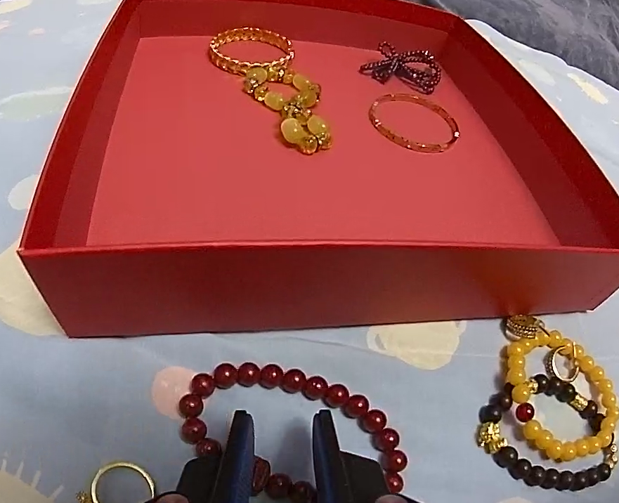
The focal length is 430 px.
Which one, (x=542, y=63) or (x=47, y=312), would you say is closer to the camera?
(x=47, y=312)

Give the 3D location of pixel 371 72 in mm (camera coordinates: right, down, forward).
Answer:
(45, -128, 287)

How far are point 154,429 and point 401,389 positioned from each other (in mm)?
86

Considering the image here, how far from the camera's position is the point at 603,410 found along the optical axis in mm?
154

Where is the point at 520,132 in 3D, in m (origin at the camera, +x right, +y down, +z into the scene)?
(0.132, -0.078, 0.242)

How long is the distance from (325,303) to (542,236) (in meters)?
0.15

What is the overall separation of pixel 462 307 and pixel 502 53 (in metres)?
0.37

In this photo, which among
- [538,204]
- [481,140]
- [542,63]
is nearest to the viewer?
[538,204]

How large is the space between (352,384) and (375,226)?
0.247ft

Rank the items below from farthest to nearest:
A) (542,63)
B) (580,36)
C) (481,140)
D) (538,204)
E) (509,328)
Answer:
(580,36) → (542,63) → (481,140) → (538,204) → (509,328)

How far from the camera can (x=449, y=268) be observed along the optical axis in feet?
0.43

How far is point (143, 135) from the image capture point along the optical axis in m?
0.20

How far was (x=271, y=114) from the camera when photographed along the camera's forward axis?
0.750 ft

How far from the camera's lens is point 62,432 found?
4.38 inches

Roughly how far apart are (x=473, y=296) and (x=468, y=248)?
0.113 ft

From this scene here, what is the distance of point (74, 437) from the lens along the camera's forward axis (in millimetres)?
112

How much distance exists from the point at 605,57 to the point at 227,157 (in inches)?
47.56

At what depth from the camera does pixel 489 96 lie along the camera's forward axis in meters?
0.27

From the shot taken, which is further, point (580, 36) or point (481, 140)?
point (580, 36)

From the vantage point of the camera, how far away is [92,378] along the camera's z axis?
125 millimetres

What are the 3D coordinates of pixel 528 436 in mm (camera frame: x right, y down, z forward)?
(84, 66, 137)

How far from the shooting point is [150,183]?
0.18 meters

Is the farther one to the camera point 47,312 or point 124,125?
point 124,125
